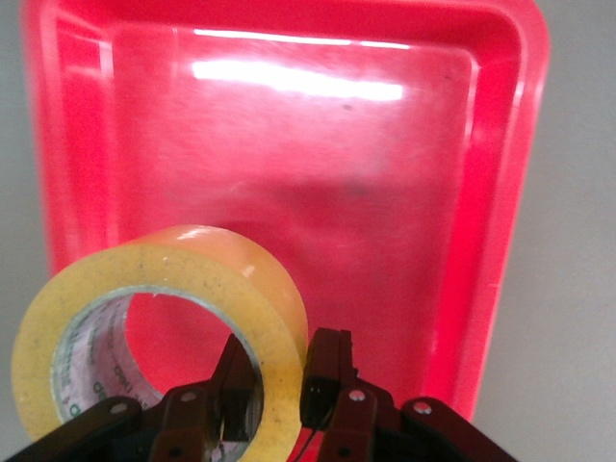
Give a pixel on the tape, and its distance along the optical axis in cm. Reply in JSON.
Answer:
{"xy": [168, 317], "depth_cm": 25.0}

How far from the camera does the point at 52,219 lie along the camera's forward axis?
21.0 cm

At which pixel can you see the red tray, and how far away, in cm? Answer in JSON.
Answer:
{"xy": [404, 183], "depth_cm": 22.7}

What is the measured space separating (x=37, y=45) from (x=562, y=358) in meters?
0.370

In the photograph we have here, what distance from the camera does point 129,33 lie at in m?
0.208

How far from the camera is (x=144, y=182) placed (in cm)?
22.8

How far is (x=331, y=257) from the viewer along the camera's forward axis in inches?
9.40

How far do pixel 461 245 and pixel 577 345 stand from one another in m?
0.119

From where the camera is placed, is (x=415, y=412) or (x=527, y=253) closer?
(x=415, y=412)

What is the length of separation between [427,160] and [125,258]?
0.570 feet

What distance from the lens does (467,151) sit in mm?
220

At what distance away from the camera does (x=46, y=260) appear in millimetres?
243

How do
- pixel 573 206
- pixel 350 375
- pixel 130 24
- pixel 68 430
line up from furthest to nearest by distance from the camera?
pixel 573 206, pixel 130 24, pixel 350 375, pixel 68 430

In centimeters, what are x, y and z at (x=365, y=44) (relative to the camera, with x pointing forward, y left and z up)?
(20.8, -3.1, 10.5)

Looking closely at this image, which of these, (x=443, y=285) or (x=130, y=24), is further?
(x=443, y=285)

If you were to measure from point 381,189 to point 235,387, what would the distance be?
151 mm

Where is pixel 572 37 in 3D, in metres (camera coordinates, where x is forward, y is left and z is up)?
(0.208, -0.147, 0.110)

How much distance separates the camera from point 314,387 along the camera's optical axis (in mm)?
116

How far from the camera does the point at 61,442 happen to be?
88 mm
